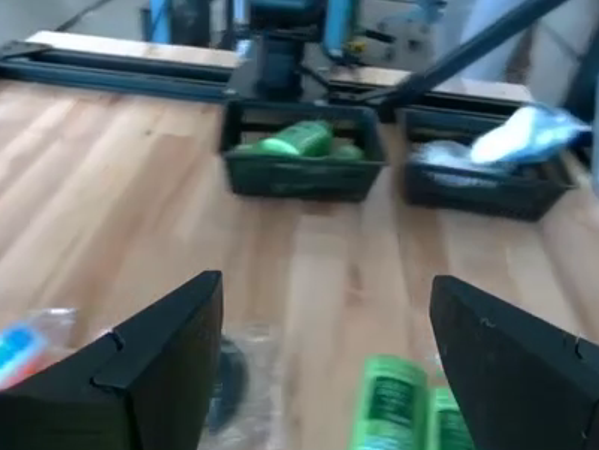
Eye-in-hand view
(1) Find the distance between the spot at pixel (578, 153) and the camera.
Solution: Estimated at 22.7 inches.
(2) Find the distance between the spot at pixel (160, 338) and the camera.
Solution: Estimated at 2.9 inches.
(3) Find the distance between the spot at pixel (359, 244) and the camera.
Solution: Estimated at 16.7 inches.
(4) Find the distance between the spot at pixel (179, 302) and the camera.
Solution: Estimated at 3.4 inches.
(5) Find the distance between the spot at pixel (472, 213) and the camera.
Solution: Estimated at 18.7 inches.
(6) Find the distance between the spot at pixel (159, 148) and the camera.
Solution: Estimated at 20.2 inches.
